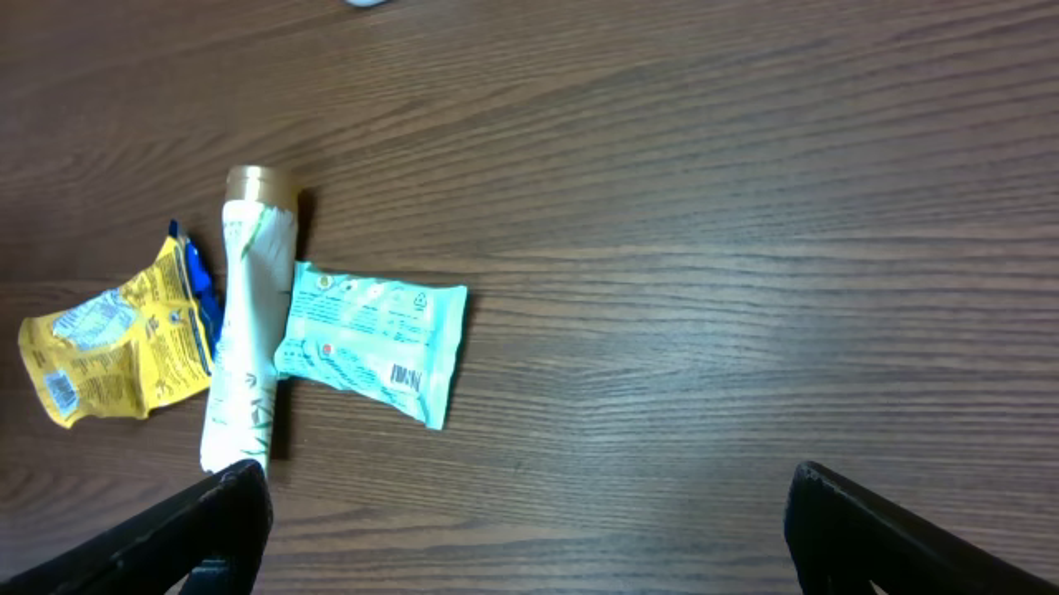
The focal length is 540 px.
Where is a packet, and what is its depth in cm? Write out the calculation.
Pixel: (369, 344)
Edge pixels: (286, 325), (453, 359)
Apparent size = √((453 - 286)² + (359 - 325)²) = 170 px
Physical size ≈ 11.2 cm
Depth = focal length × physical size / apparent size = 540 × 11.2 / 170 = 35.6 cm
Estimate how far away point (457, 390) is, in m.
0.336
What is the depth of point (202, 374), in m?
0.384
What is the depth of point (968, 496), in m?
0.246
